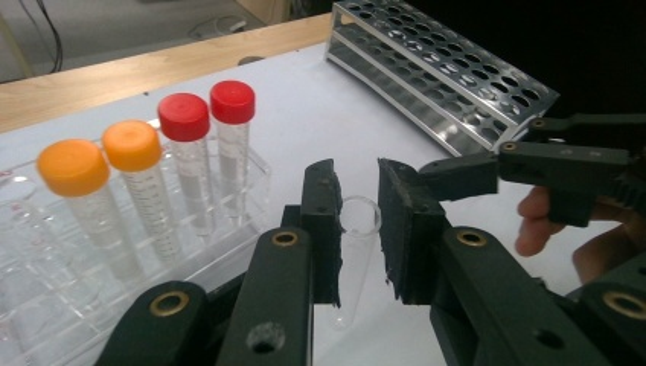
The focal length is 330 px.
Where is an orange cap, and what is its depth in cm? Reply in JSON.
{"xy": [72, 168], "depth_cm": 11.9}
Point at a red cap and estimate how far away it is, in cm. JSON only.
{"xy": [232, 93], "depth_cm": 15.4}
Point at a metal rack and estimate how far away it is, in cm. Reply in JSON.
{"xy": [466, 96], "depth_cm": 31.2}
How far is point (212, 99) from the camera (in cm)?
15.2
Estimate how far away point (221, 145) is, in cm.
17.2
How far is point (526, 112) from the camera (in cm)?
30.3
